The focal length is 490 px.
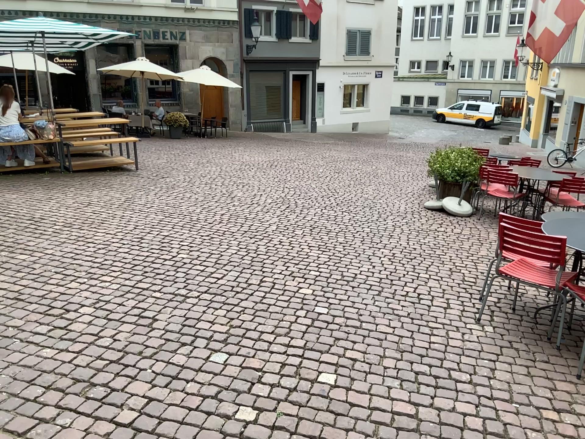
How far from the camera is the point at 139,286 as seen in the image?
358cm

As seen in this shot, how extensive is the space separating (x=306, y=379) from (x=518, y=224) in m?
1.84

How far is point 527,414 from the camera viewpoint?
238 centimetres

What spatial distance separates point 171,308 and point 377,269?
1.85 m

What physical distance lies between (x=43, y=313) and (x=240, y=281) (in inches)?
54.6

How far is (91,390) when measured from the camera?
234 cm

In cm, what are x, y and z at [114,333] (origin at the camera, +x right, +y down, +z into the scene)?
(-103, 68, 288)

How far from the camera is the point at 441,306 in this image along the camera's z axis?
11.7 ft

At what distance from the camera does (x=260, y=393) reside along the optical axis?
94.8 inches

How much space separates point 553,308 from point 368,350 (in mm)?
1713

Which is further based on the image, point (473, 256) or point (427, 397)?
point (473, 256)

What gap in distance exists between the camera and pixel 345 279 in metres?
3.99

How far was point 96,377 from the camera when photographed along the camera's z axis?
245cm

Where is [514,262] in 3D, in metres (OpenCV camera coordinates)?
(1.51, 0.29, 3.25)

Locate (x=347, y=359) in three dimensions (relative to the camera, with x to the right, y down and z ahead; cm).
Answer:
(34, 80, 278)

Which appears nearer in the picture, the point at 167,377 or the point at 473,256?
the point at 167,377

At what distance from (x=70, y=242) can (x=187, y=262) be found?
1185 mm

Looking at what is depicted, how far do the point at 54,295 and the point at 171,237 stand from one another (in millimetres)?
1523

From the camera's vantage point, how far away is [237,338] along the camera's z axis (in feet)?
9.62

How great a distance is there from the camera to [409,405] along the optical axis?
2406 mm
